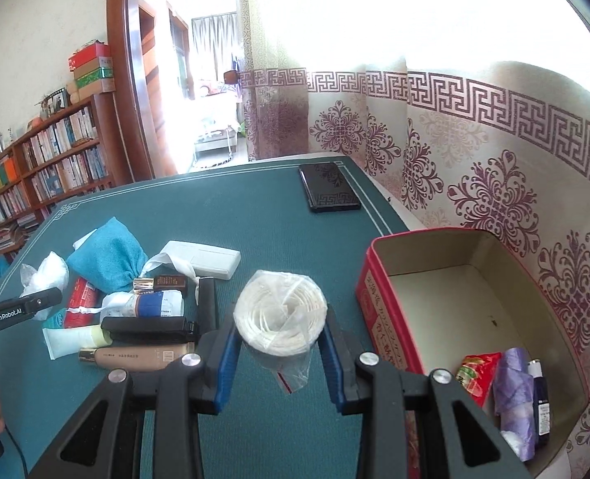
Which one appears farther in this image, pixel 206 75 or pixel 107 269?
pixel 206 75

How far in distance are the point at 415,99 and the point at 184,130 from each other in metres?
3.227

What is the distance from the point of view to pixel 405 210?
0.370 meters

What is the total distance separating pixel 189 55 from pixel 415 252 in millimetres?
4710

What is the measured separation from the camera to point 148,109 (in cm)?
130.5

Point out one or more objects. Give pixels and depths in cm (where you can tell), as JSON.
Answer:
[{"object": "red tin box", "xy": [382, 308], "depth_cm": 17.8}, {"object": "dark blue tube", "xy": [540, 402]}, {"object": "purple roll", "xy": [514, 394]}, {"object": "black phone", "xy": [329, 193], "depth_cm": 38.9}, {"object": "red packet", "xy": [479, 375], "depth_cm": 13.4}, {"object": "white flat box", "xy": [206, 258], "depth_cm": 26.8}]

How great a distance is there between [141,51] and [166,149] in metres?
1.033

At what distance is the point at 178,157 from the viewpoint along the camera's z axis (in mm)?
2594

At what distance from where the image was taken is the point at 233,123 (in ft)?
10.574

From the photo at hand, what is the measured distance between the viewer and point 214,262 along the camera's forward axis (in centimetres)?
26.4

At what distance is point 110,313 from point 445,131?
1.380ft

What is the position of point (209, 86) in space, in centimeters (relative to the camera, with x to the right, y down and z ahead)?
(-152.2, -284.0, 383.5)

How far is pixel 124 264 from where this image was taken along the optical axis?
234 mm

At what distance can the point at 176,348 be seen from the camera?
188 millimetres

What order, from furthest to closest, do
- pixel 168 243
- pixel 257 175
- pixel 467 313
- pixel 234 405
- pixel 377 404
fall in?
pixel 257 175 > pixel 168 243 > pixel 467 313 > pixel 234 405 > pixel 377 404

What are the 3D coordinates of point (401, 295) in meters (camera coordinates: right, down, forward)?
(0.109, 0.055, 0.236)

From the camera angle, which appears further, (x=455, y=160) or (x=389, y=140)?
(x=389, y=140)

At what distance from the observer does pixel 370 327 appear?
0.658ft
